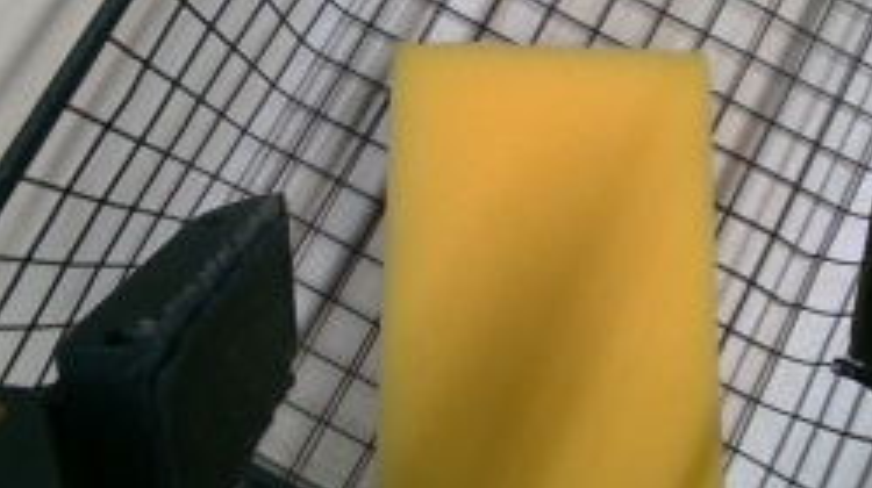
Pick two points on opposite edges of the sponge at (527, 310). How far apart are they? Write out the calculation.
Real span ≈ 6.5 cm
Endpoints: (385, 310), (713, 310)
Span in the image = 713 − 385 = 328 px
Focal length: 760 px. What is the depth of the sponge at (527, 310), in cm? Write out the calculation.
Depth = focal length × real span / span in the image = 760 × 6.5 / 328 = 15.1 cm
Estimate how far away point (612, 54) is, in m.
0.160
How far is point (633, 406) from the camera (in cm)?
14.7
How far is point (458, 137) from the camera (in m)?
0.155
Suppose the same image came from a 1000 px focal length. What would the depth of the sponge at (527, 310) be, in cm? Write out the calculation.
Depth = focal length × real span / span in the image = 1000 × 6.5 / 328 = 19.8 cm
